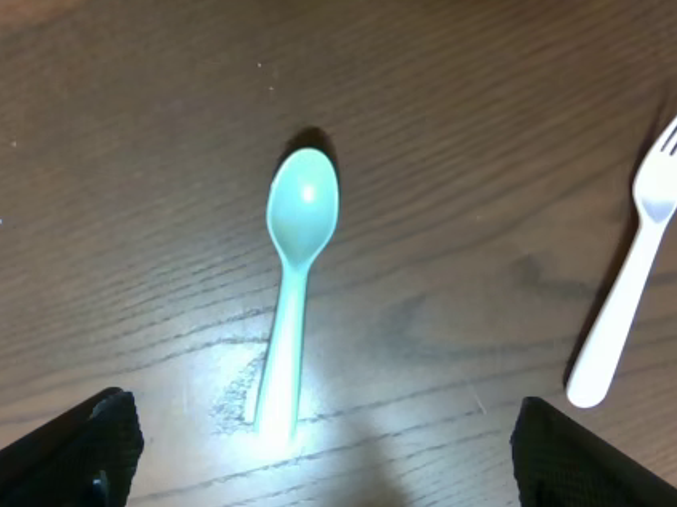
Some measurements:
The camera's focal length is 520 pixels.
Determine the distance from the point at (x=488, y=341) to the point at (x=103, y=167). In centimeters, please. That's roughly 21.0 cm.
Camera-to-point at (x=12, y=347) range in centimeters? 25.7 cm, roughly.
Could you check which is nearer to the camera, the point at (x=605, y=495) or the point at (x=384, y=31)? The point at (x=605, y=495), it seems.
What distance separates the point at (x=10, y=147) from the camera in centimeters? Depth: 23.1 cm.
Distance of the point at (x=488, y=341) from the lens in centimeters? 27.4 cm from the camera.
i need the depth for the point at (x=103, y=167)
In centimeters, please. It's roughly 23.6 cm from the lens.
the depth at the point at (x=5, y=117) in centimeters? Its depth is about 22.7 cm.
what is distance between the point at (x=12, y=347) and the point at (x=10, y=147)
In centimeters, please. Just about 10.1 cm.
